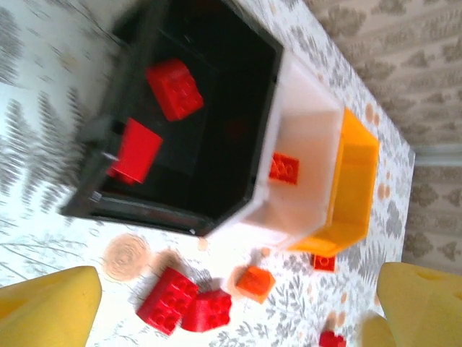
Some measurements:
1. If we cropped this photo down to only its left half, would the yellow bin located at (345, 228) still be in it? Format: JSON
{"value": "no"}
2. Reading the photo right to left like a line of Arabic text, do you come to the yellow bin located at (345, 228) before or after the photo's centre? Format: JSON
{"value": "before"}
